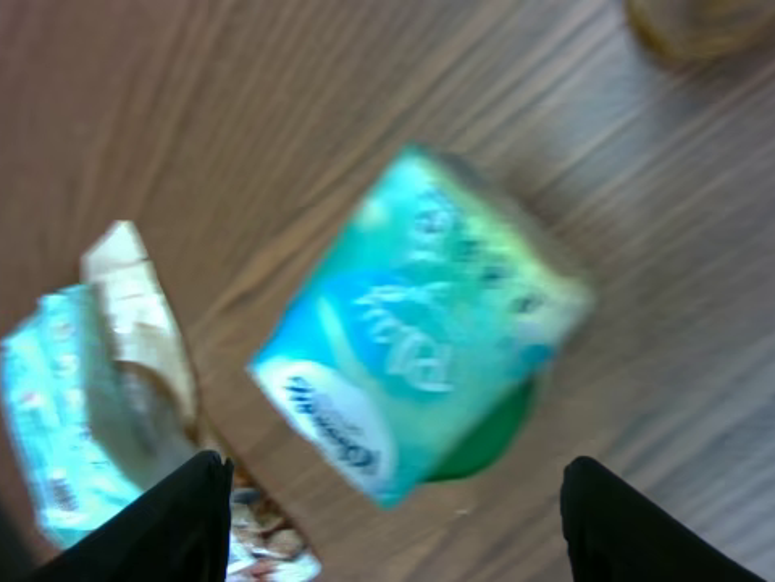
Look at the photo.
The crinkled snack bag at 444,298 length?
a) 0.075 metres
b) 0.164 metres

a

The crinkled snack bag at 444,298: how wide?
a) 0.072 metres
b) 0.036 metres
c) 0.025 metres
d) 0.051 metres

d

What depth does the camera see the crinkled snack bag at 444,298 at?
a) 0.200 metres
b) 0.110 metres
c) 0.367 metres

b

